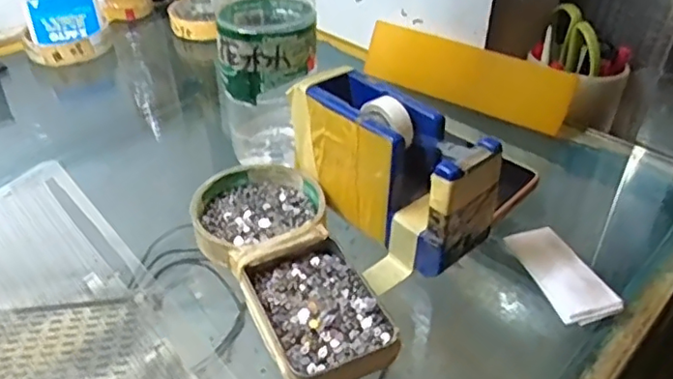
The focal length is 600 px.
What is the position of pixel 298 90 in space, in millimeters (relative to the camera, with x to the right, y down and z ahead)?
(-24, -62, 372)

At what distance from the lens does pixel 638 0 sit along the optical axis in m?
0.500

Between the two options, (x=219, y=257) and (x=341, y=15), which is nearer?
(x=219, y=257)

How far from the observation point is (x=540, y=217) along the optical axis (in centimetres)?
65.2

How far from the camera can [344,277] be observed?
0.340m

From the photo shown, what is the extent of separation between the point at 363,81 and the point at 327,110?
40 mm

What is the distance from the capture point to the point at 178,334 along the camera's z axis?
51.8 cm

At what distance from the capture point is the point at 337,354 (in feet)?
0.978

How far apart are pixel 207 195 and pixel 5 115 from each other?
0.340 metres

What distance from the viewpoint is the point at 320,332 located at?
30.8 cm

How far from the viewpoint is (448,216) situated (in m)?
0.315

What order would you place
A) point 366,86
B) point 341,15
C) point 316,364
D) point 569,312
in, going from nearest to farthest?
point 316,364, point 569,312, point 366,86, point 341,15

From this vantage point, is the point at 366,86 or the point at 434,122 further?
the point at 366,86

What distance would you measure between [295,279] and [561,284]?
15.2 cm

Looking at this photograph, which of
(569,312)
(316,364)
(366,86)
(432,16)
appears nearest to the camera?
(316,364)

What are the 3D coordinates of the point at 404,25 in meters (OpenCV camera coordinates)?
(0.063, -0.152, 0.554)

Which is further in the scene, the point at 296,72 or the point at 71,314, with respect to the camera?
the point at 296,72

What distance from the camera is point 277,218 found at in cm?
38.2

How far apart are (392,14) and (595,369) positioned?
0.375m

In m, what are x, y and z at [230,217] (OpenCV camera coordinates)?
(-0.068, 0.018, 0.383)

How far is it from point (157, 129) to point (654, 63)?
577 mm

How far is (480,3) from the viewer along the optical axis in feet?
1.588

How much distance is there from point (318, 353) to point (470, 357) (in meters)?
0.440
